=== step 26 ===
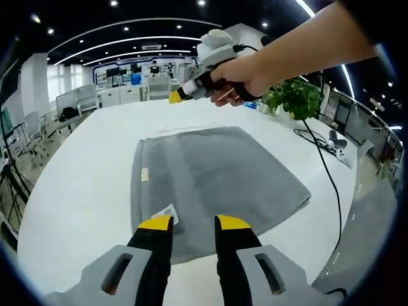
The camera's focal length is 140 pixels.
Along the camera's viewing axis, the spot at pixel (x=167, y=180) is 0.268 metres out.
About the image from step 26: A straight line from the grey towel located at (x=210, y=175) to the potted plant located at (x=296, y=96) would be 0.703 metres long.
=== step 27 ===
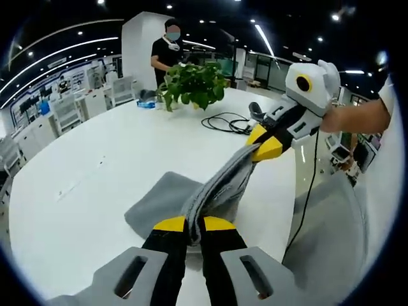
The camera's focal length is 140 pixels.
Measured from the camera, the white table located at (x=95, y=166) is 0.372 metres away.
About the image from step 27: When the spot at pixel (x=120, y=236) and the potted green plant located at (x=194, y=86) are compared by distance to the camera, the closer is the spot at pixel (x=120, y=236).
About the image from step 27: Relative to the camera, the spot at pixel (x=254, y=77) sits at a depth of 5.213 metres.
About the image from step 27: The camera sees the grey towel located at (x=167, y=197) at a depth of 0.289 metres.
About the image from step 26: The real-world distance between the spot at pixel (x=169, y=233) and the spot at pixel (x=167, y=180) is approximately 0.192 metres.
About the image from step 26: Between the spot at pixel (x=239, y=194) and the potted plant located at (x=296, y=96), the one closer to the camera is the spot at pixel (x=239, y=194).
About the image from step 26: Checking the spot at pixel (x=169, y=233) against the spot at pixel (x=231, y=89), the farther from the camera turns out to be the spot at pixel (x=231, y=89).
